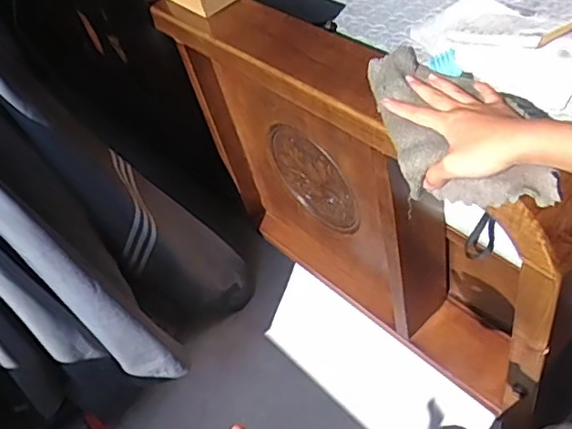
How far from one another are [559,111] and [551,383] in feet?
1.474

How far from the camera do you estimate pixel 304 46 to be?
0.698 m

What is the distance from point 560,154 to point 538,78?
36.6 centimetres

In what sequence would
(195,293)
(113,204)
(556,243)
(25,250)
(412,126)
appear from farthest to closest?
(195,293)
(113,204)
(25,250)
(412,126)
(556,243)

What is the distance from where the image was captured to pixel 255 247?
1.216 meters

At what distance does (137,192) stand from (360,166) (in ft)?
1.192

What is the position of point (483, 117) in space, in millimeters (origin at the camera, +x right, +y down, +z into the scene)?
(177, -87, 515)

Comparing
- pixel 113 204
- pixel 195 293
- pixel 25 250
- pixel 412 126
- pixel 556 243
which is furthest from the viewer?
pixel 195 293

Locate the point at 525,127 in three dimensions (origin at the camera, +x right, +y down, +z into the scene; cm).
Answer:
(20.1, -7.4, 48.0)

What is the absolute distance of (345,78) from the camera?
651 mm

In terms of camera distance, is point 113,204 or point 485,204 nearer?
point 485,204

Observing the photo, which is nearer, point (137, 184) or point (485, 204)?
point (485, 204)

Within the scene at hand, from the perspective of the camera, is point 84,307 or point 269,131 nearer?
point 84,307

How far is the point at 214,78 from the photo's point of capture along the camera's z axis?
2.928ft

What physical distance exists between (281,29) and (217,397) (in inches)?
25.05

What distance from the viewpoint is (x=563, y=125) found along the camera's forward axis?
45.4cm

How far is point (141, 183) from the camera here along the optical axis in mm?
939

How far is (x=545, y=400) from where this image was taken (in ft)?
3.032

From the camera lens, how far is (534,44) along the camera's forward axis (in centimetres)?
78.5

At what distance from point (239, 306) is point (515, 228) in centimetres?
73.4

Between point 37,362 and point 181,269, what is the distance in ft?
0.832

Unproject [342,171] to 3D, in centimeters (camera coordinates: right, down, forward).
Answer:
(7.8, -5.9, 80.0)

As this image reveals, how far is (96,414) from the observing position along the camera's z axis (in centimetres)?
99.4
